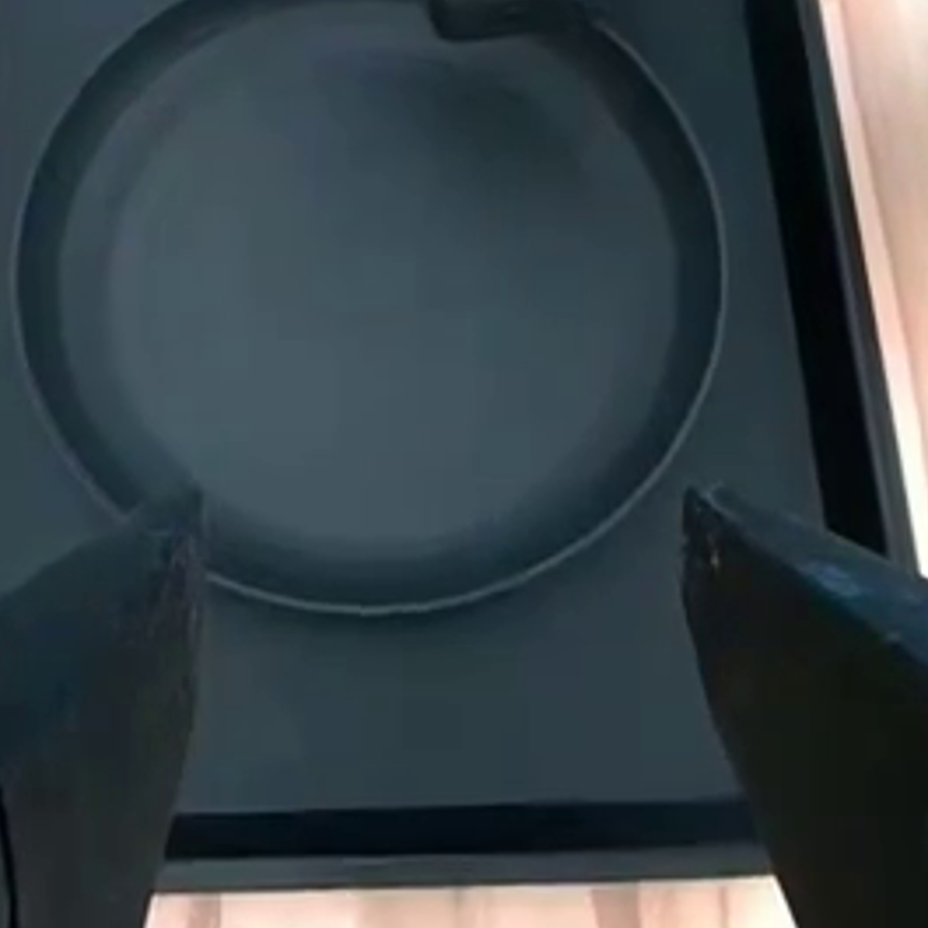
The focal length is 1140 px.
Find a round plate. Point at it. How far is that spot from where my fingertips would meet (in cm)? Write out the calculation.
Where the fingertips would meet: at (461, 530), depth: about 10.9 cm
Round plate: at (372, 232), depth: about 43.2 cm
Ahead = object depth - fingertip depth = 43.2 - 10.9 = 32.3 cm
Right of the fingertips: about -0.2 cm
Down from the fingertips: about -5.7 cm
Total distance = sqrt(ahead^2 + right^2 + down^2) = sqrt(32.3^2 + (-0.2)^2 + (-5.7)^2) = 32.8 cm
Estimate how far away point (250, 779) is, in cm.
38.2
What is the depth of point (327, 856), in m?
0.365
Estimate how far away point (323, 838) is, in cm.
36.9
